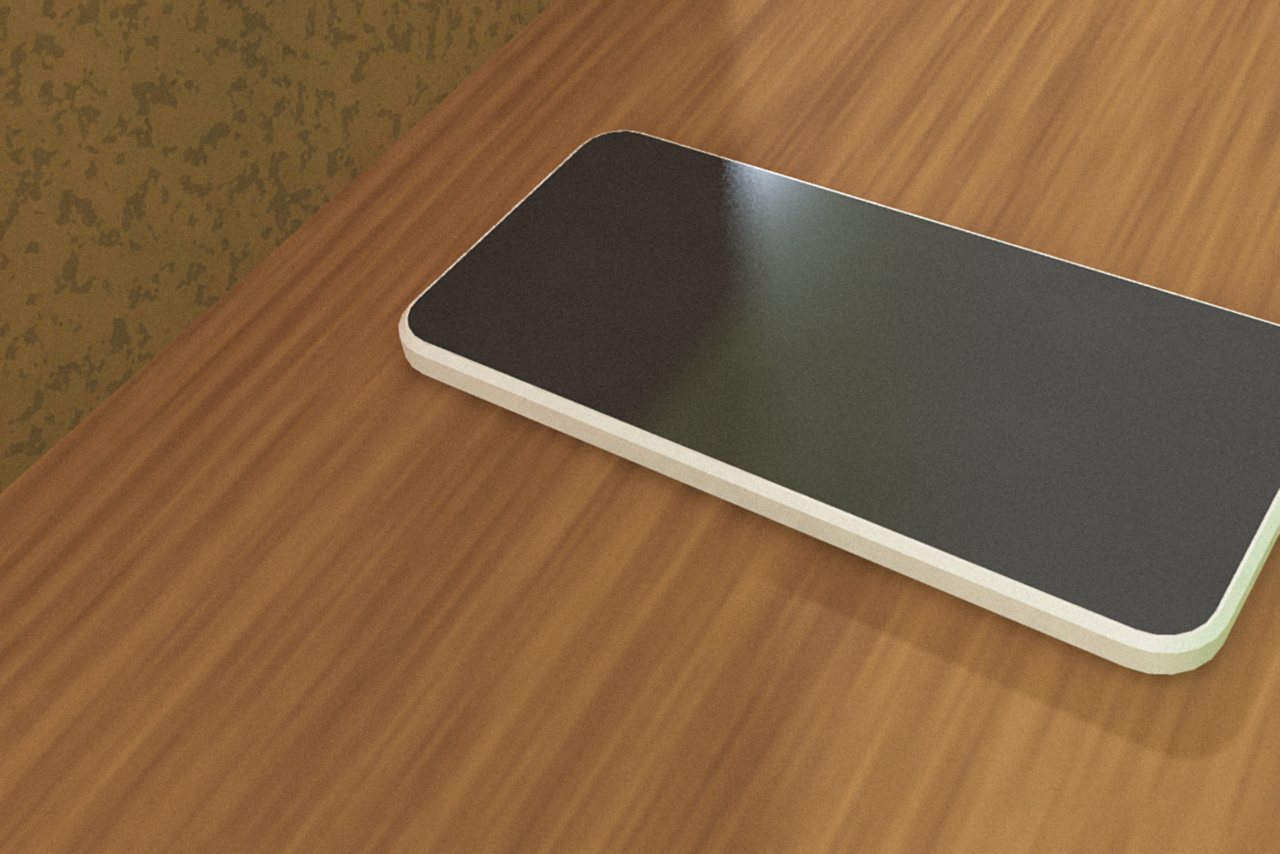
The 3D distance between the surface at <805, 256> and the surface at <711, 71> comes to 0.078 meters.
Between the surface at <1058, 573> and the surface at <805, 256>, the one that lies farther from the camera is the surface at <805, 256>.
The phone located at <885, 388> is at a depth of 0.264 meters.
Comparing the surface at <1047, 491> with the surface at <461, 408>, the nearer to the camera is the surface at <1047, 491>.
